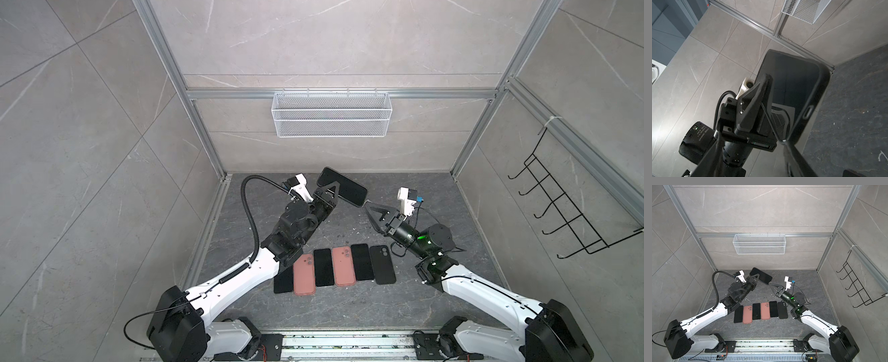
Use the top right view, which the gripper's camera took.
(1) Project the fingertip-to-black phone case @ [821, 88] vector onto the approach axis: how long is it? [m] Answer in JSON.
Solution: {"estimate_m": 0.011}
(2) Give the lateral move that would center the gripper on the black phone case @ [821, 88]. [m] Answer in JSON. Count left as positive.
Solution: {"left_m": -0.049}
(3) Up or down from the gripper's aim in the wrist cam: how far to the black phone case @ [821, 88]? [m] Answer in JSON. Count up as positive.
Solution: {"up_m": 0.042}
